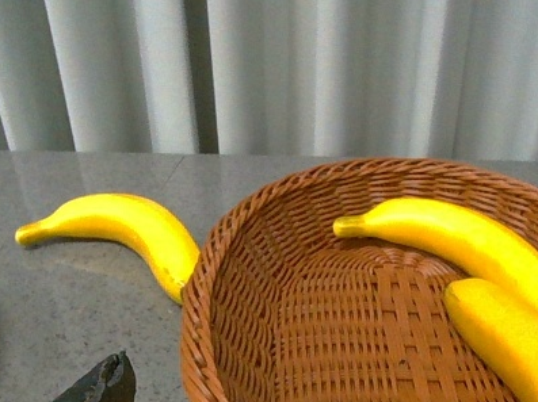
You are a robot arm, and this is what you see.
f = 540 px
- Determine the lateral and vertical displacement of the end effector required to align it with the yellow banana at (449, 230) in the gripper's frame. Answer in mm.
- Shift 103 millimeters right and 115 millimeters down.
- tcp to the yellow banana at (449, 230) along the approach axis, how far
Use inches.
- 10.3 inches from the fingertips.
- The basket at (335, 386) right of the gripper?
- Yes.
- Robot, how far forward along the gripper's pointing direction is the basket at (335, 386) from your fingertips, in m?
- Looks like 0.142 meters.
